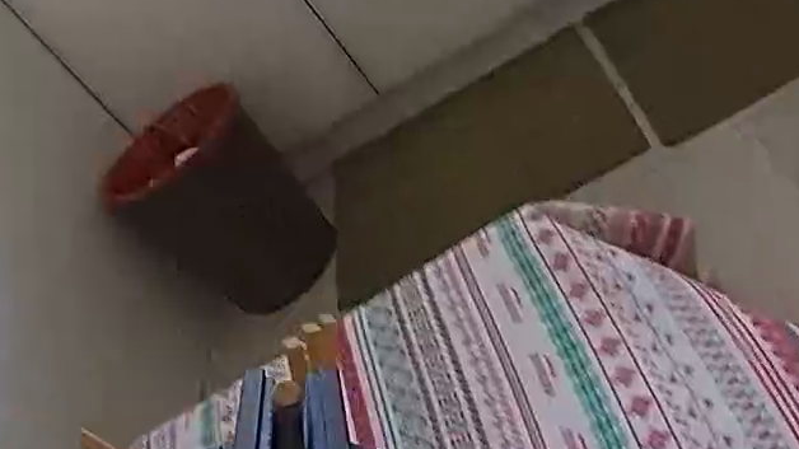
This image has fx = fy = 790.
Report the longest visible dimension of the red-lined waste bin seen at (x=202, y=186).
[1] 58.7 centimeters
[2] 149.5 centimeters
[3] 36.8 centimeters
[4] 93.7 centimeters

[3]

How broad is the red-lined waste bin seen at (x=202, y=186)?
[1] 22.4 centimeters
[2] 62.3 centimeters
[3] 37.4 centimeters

[1]

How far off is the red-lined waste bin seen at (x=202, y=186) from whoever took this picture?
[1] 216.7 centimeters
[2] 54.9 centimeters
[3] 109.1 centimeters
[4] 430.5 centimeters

[3]

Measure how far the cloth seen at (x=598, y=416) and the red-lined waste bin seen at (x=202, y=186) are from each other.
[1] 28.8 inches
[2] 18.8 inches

[1]

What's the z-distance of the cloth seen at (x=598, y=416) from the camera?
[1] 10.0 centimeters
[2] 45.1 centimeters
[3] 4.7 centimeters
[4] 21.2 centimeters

[2]

